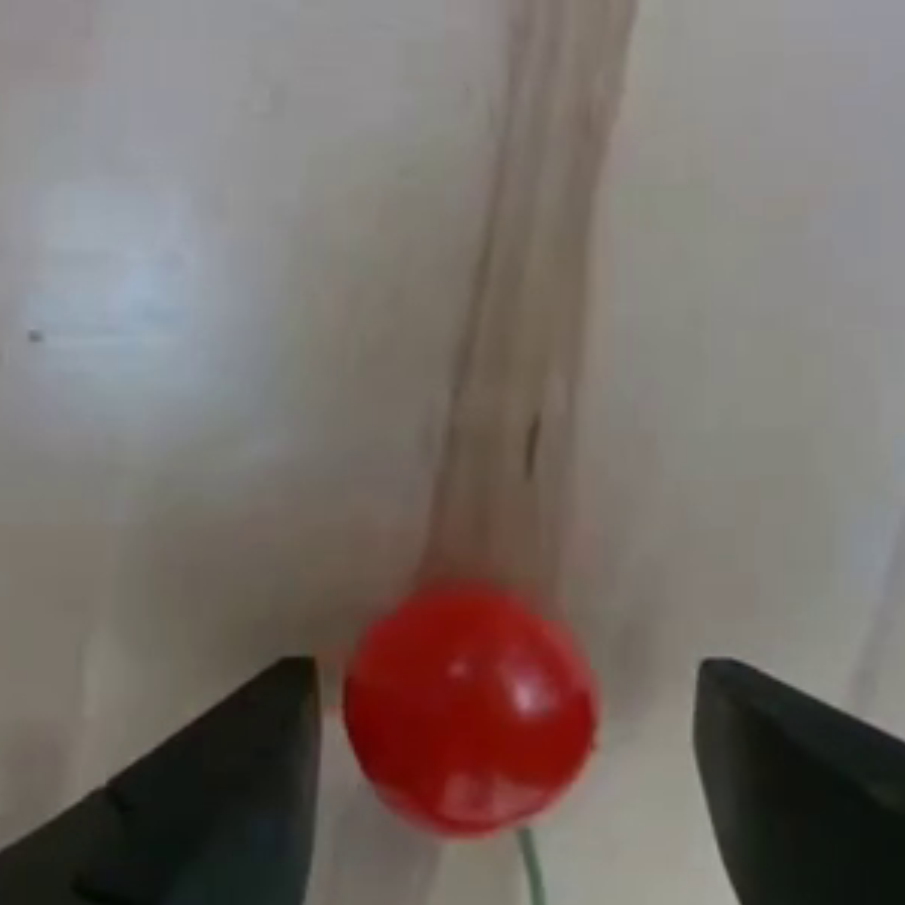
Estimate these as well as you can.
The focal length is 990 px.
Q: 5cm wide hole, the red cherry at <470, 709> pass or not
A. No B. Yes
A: B
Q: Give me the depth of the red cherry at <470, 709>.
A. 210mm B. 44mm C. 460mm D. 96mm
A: D
